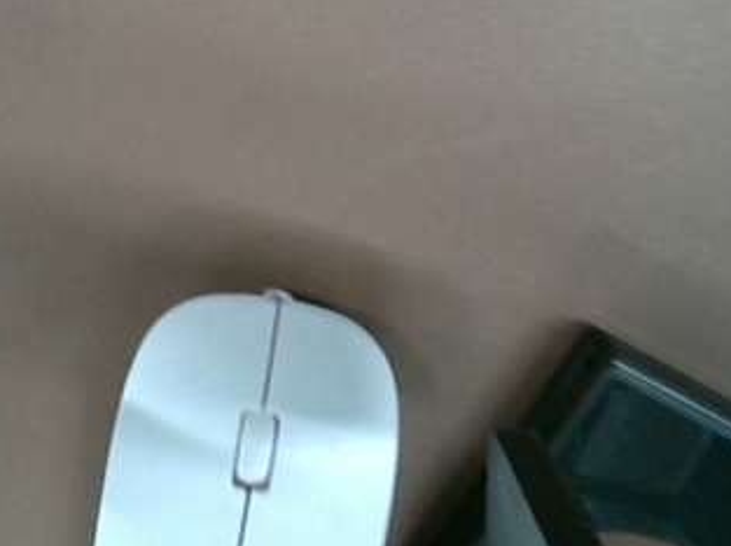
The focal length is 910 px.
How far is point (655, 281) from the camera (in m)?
0.18
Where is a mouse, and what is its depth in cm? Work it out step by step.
Location: (251, 479)
Edges: (104, 484), (388, 522)
Size in the image = sqrt((388 - 104)^2 + (522 - 484)^2) = 287 px
Physical size ≈ 5.5 cm
Distance = focal length * physical size / size in the image = 910 * 5.5 / 287 = 17.4 cm
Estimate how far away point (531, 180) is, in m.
0.18
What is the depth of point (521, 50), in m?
0.17
